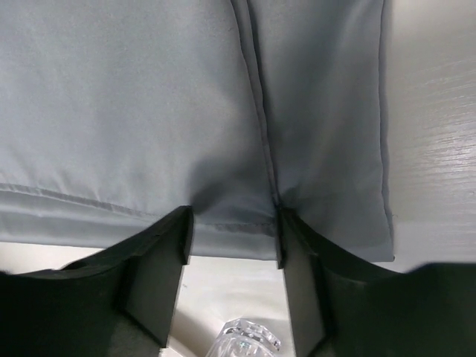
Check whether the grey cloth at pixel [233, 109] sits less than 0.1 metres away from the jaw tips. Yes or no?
Yes.

